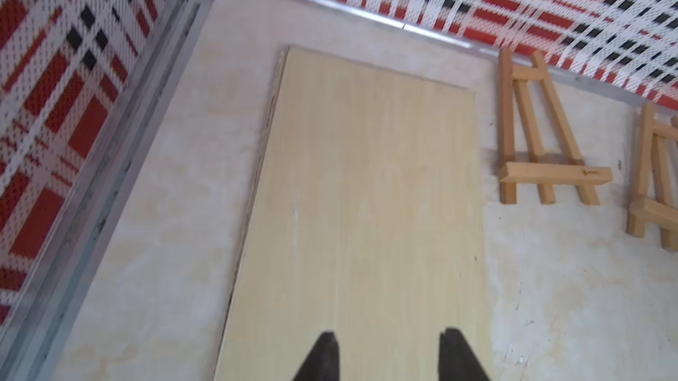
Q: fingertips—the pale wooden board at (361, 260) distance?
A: About 0.32 meters straight-line.
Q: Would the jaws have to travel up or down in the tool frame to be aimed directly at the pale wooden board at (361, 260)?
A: It's down in the gripper's frame.
